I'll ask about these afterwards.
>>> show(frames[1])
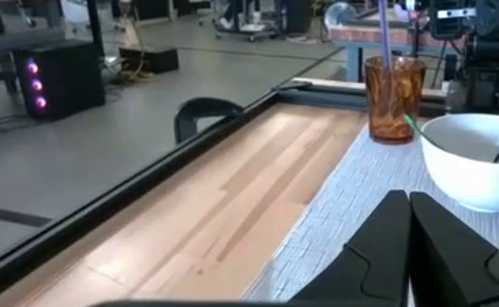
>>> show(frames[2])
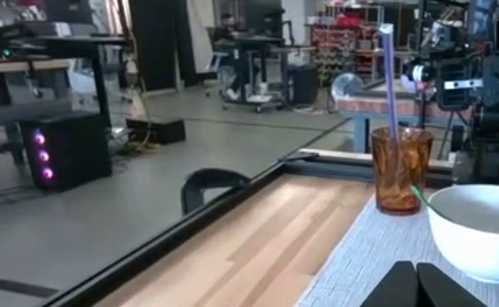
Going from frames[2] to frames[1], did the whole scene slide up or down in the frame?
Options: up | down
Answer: up
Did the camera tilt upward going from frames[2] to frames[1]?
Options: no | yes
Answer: no
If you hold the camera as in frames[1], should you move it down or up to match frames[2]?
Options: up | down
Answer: up
